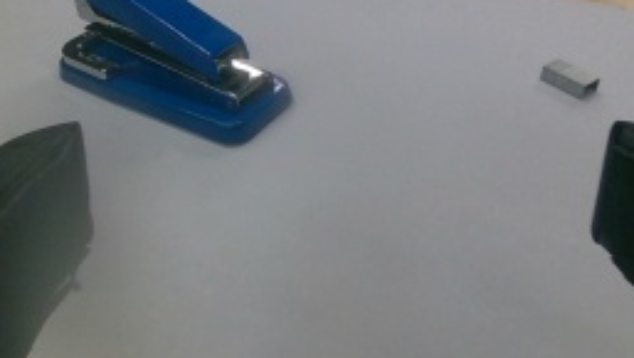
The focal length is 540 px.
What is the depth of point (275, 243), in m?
0.196
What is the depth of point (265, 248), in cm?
19.5
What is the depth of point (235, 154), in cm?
23.8
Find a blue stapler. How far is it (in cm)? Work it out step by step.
Location: (156, 58)
Endpoints: (143, 109), (189, 2)
Size in the image = sqrt((189 - 143)^2 + (109 - 2)^2) = 116 px
True size ≈ 5.7 cm
Depth = focal length * true size / size in the image = 540 * 5.7 / 116 = 26.5 cm
